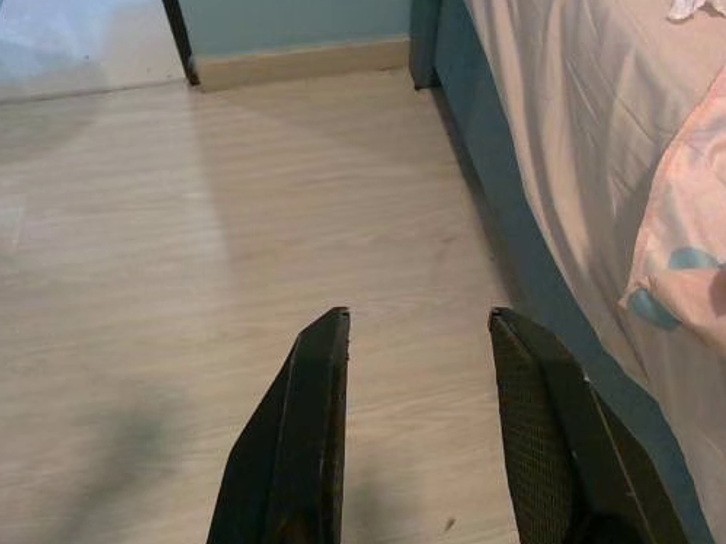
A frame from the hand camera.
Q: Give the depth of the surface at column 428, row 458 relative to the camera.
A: 72.3 centimetres
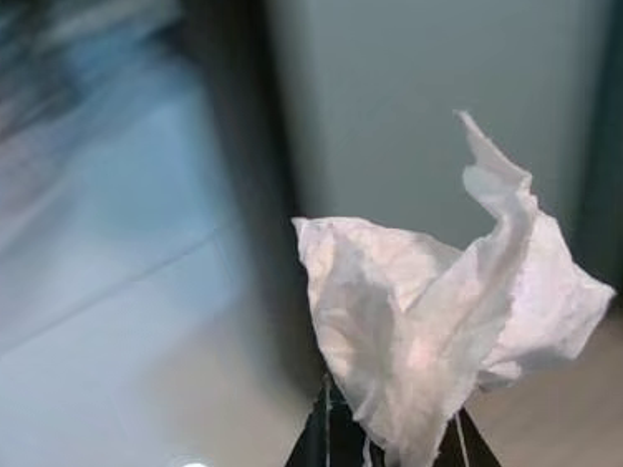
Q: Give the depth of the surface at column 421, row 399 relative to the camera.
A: 7.8 centimetres
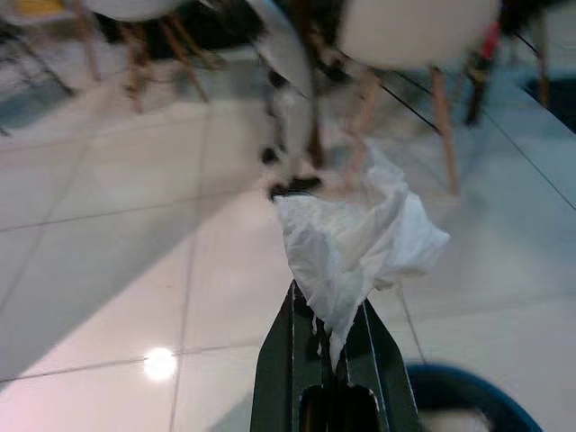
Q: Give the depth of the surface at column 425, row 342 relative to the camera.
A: 80.6 centimetres
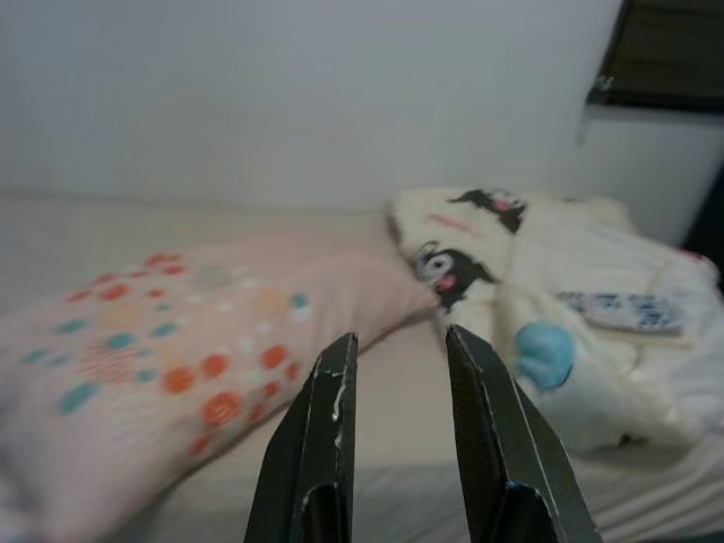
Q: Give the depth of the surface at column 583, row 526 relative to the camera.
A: 6.5 centimetres
